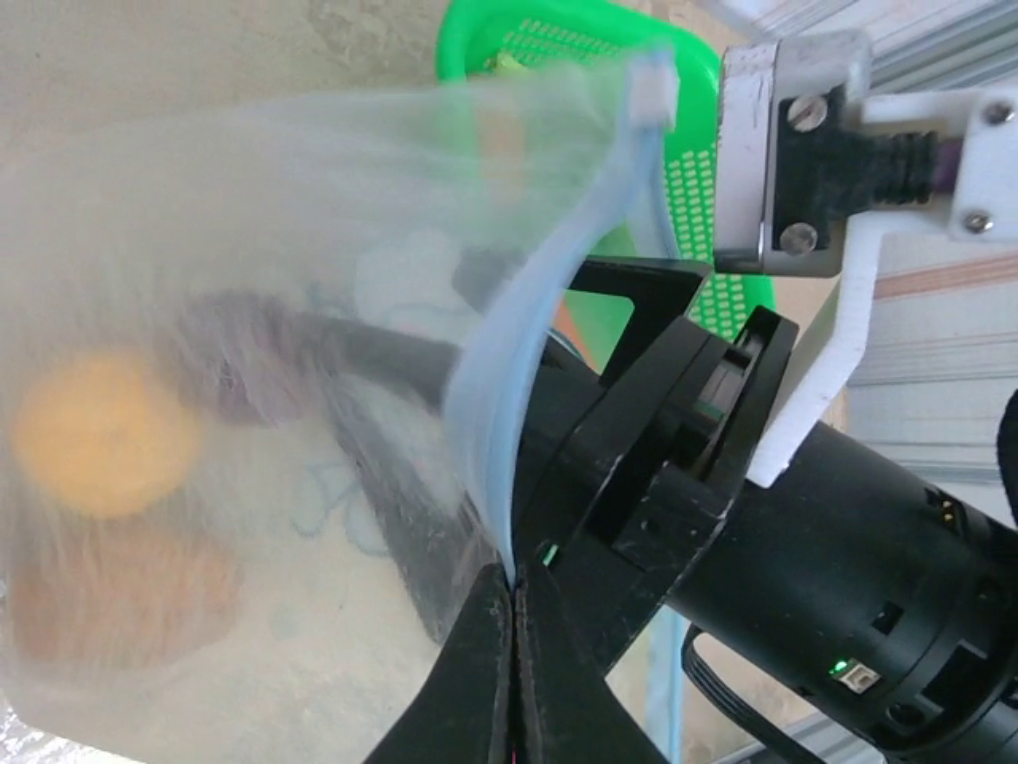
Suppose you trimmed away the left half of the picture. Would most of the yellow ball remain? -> No.
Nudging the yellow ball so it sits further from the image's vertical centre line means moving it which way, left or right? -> Left.
